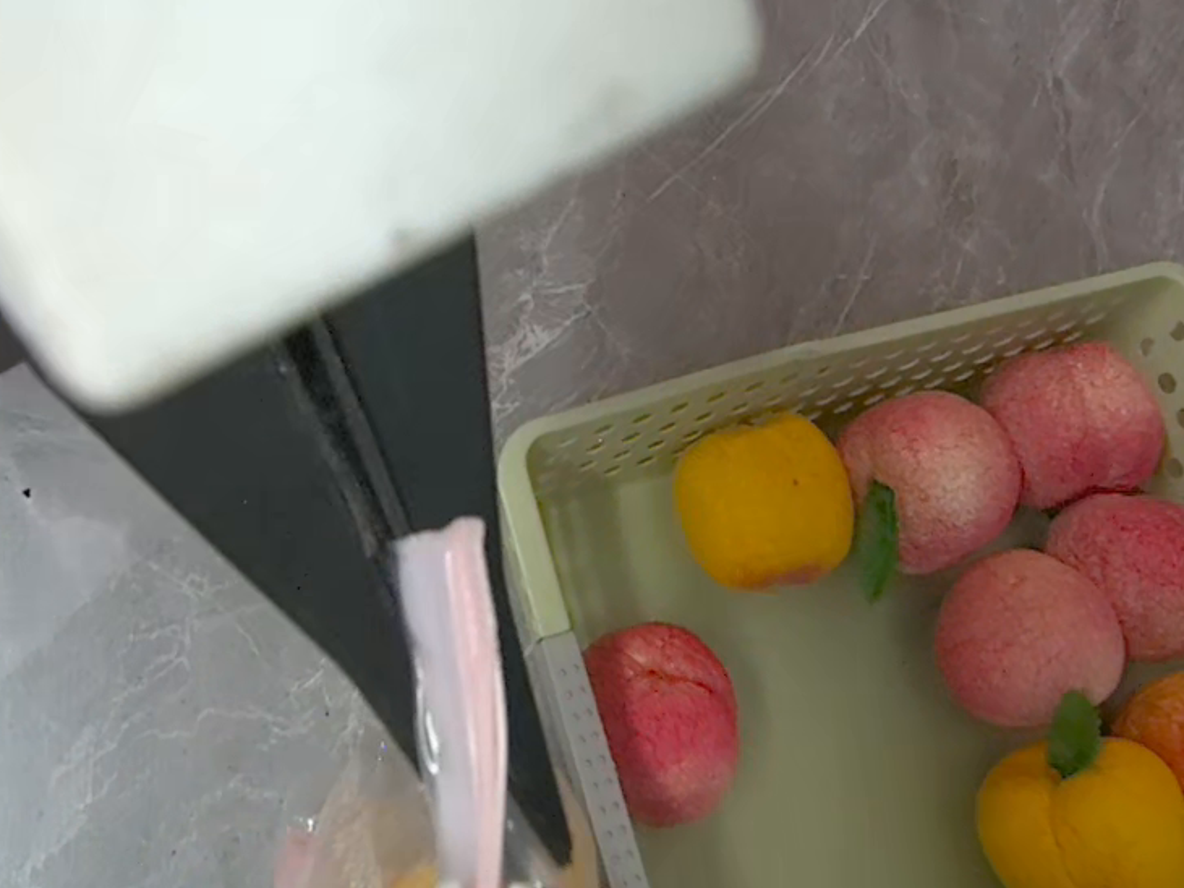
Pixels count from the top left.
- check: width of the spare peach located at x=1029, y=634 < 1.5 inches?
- No
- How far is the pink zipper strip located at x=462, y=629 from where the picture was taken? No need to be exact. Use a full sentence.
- The camera sees the pink zipper strip located at x=462, y=629 at a depth of 4 inches.
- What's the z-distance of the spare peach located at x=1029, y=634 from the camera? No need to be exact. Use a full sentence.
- Measured from the camera, the spare peach located at x=1029, y=634 is 15 inches away.
